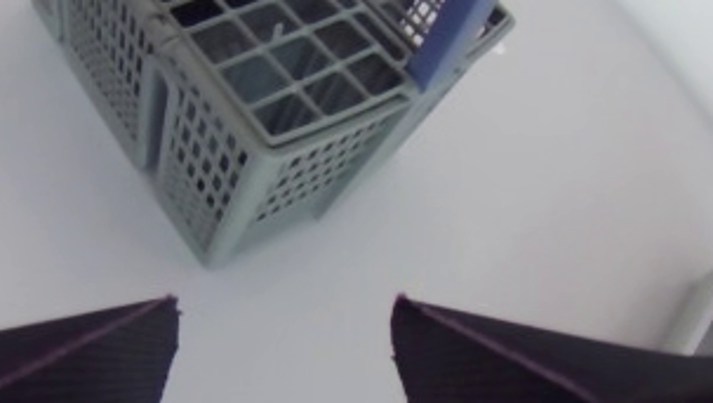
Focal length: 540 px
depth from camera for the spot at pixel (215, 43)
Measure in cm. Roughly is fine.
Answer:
Depth: 16 cm.
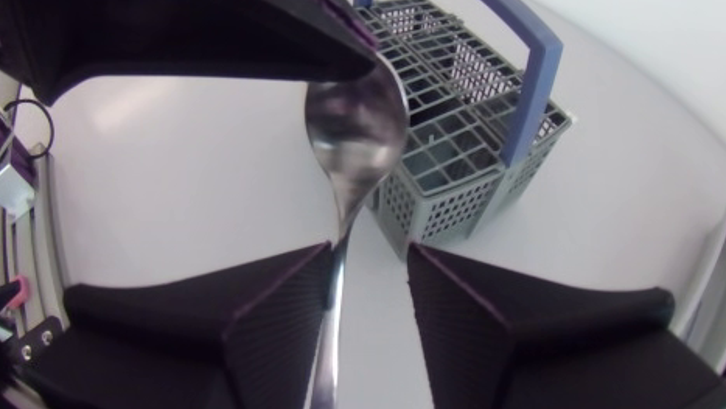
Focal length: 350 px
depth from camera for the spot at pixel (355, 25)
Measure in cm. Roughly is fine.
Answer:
Depth: 8 cm.
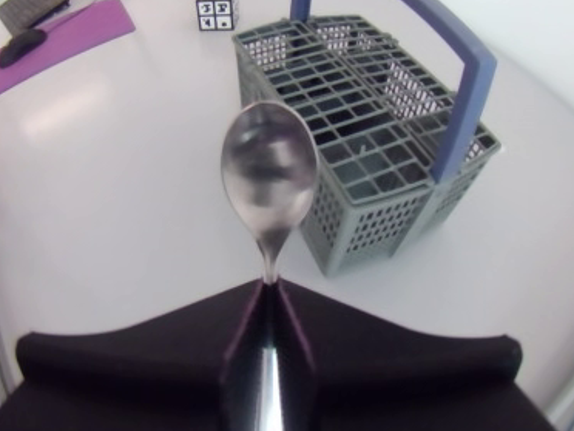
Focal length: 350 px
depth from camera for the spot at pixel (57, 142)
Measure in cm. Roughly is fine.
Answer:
Depth: 39 cm.
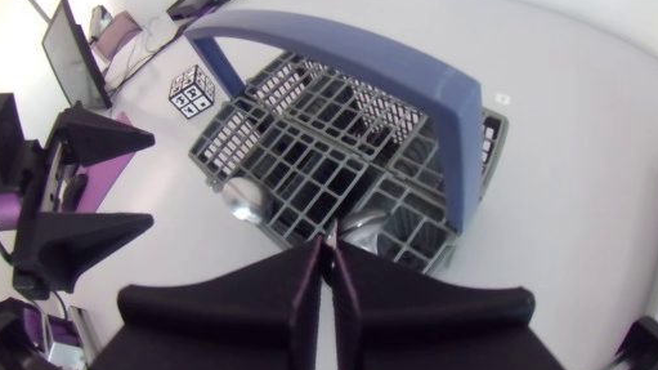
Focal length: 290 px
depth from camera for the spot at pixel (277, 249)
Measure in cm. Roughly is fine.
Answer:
Depth: 31 cm.
